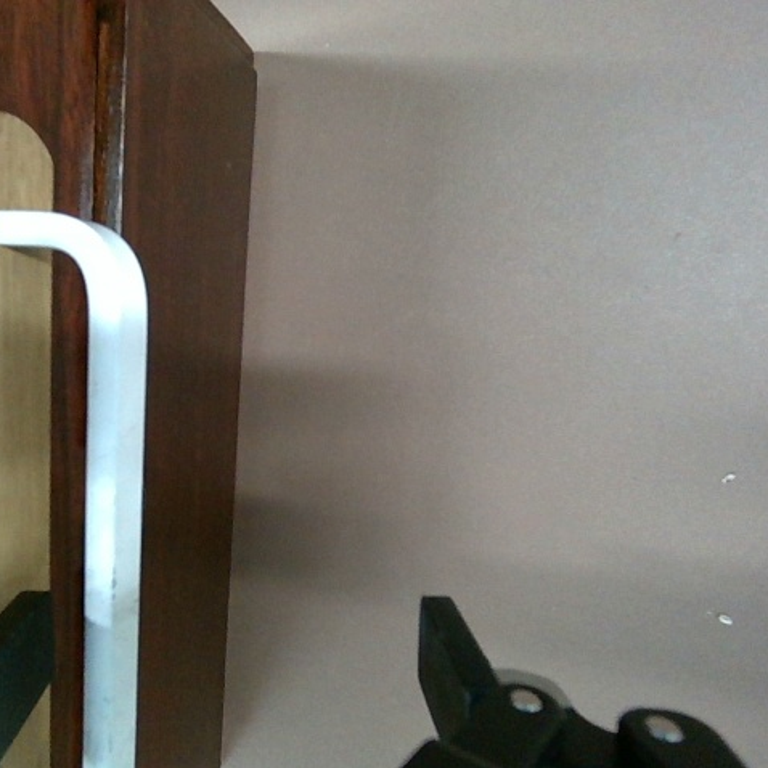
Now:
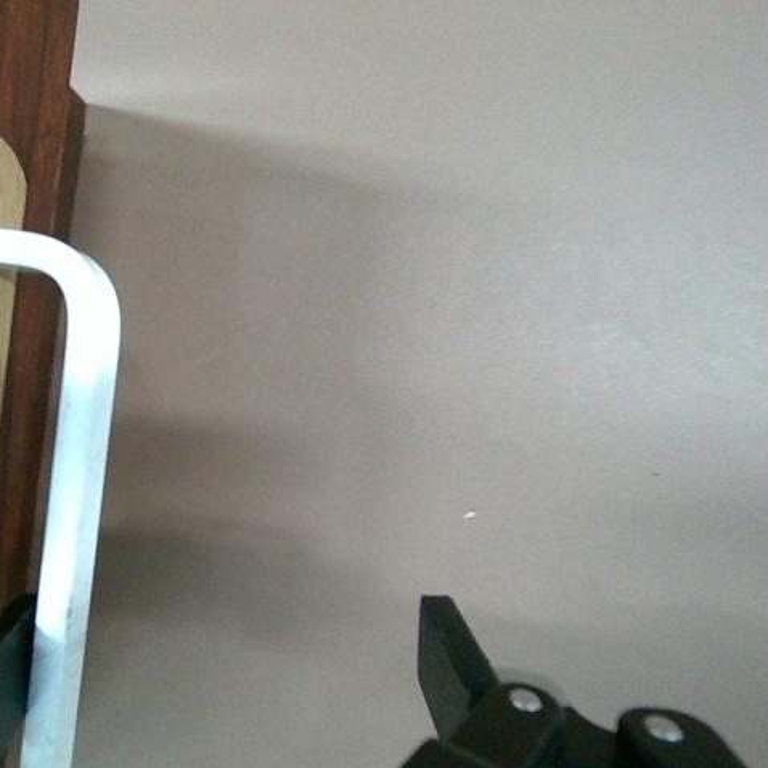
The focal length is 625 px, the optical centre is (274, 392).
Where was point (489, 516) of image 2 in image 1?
[755, 479]
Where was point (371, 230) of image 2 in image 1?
[595, 155]
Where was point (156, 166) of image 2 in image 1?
[335, 111]
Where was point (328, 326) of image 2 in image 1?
[545, 272]
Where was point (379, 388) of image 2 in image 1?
[610, 338]
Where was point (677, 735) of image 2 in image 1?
on the gripper
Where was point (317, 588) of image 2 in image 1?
[541, 561]
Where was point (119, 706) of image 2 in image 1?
[330, 676]
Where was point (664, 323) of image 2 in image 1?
out of view
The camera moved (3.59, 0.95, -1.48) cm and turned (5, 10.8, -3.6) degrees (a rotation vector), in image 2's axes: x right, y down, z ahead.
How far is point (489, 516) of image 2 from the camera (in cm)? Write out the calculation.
Match in image 1: (755, 479)
Lens distortion: small
With the camera's turn undone = (755, 479) rotated by (-5, -10.8, 3.6) degrees = (588, 546)
Parallax in x = 588 − 489 = 99 px
Pixels from centre = 588 − 274 = 314 px
Depth = (focal length × move right − pixels from centre × move ahead) ÷ parallax = (625 × 3.59 − 314 × (-1.48)) ÷ 99 = (2243.75 − (-464.72)) ÷ 99 = 2708.47 ÷ 99 = 27.4 cm
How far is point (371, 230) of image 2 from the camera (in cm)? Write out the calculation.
Match in image 1: (595, 155)
Lens distortion: small
With the camera's turn undone = (595, 155) rotated by (-5, -10.8, 3.6) degrees = (463, 245)
Parallax in x = 463 − 371 = 92 px
Pixels from centre = 463 − 274 = 189 px
Depth = (focal length × move right − pixels from centre × move ahead) ÷ parallax = (625 × 3.59 − 189 × (-1.48)) ÷ 92 = (2243.75 − (-279.72)) ÷ 92 = 2523.47 ÷ 92 = 27.4 cm
